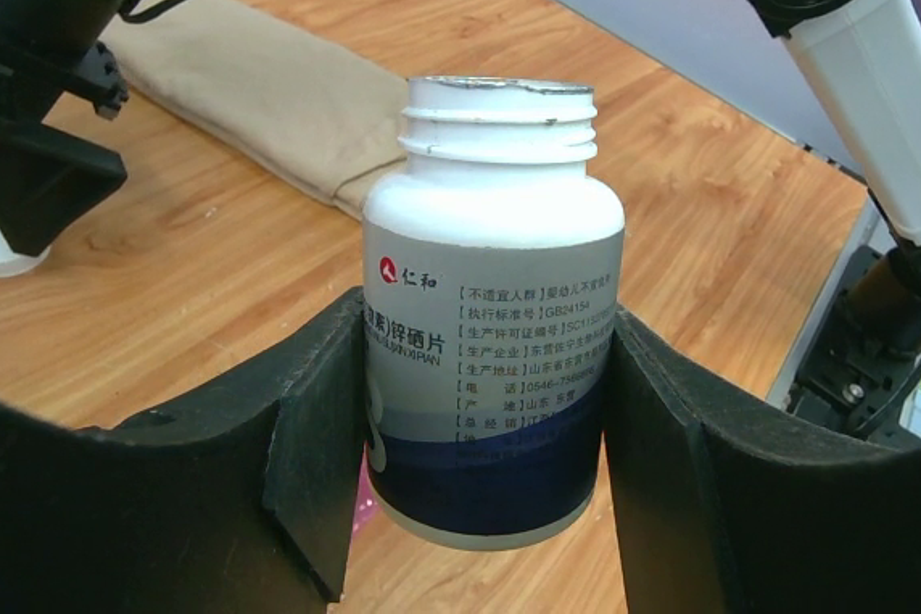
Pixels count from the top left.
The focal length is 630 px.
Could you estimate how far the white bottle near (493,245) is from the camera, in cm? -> 10.0
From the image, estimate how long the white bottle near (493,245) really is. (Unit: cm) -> 8.3
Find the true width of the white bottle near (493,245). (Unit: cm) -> 4.6
